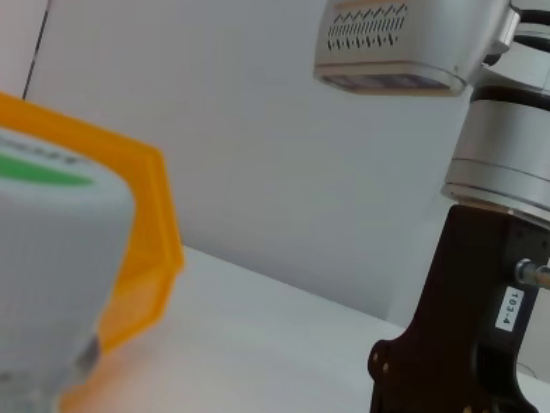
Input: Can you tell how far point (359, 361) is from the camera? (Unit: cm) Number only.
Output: 63.2
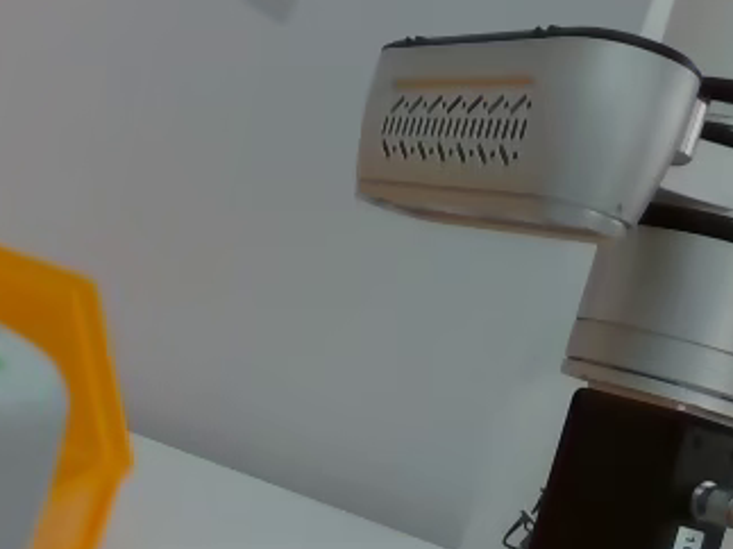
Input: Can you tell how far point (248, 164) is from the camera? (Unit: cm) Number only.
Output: 79.5
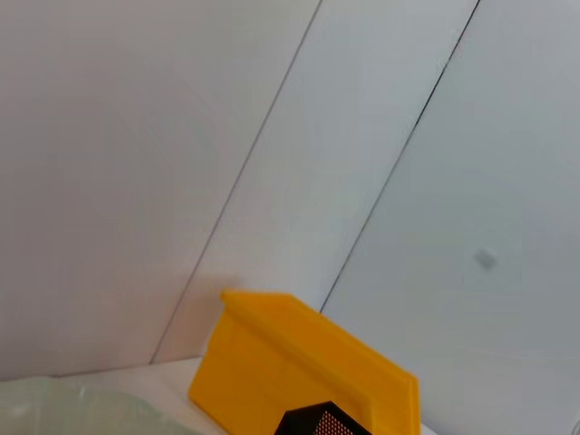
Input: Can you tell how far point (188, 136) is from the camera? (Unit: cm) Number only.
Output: 49.9
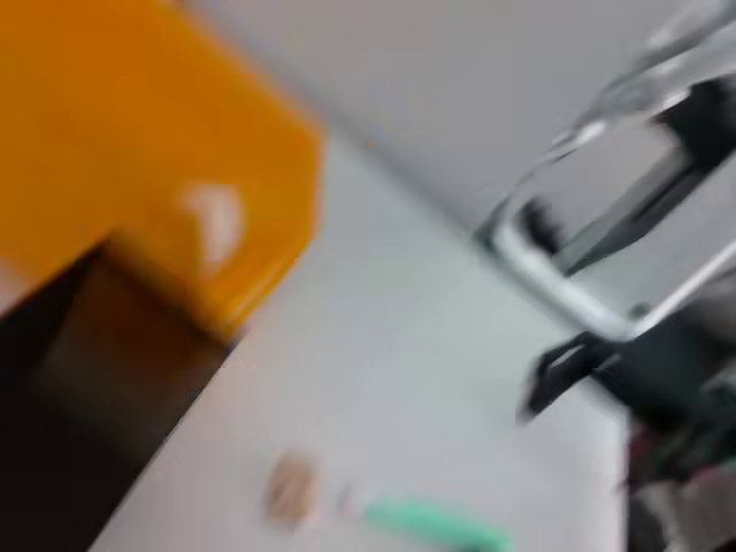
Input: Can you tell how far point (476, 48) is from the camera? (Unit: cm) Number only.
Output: 68.3
